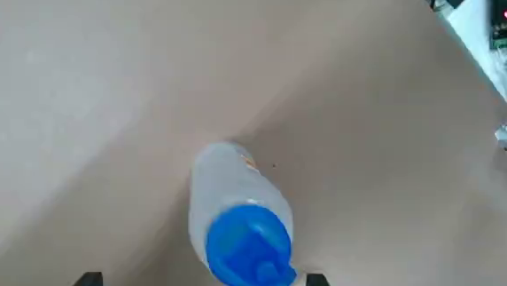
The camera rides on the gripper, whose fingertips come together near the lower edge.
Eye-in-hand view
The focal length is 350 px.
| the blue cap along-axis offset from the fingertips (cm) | 8.2 |
